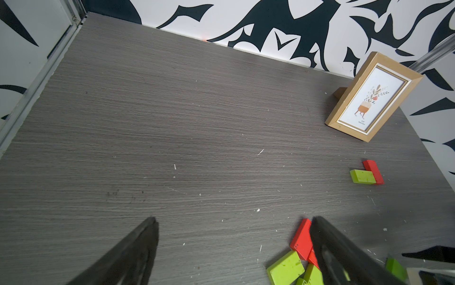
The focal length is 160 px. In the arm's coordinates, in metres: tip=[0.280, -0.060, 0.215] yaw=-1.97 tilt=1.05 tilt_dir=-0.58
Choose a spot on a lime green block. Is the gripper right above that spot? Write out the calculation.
Lime green block: pixel (286, 269)
Where the gripper would land: (197, 236)
Gap right in the picture ≈ 0.149 m
Gap up in the picture ≈ -0.045 m
Picture right, in the arm's axes = (cos(yaw), sin(yaw)) = (cos(-1.97), sin(-1.97)) = (-0.389, -0.921)
Picture up, in the arm's axes = (-sin(yaw), cos(yaw)) = (0.921, -0.389)
Move = gap right · picture right + gap up · picture up = 0.149 · (-0.389, -0.921) + (-0.045) · (0.921, -0.389) = (-0.099, -0.120) m
Goal = tip + move = (0.280, -0.060) + (-0.099, -0.120) = (0.181, -0.180) m
Length of the move = √((-0.099)² + (-0.120)²) = 0.156 m
Lined up (within 0.02 m)? 0.156 ≥ 0.02, so no
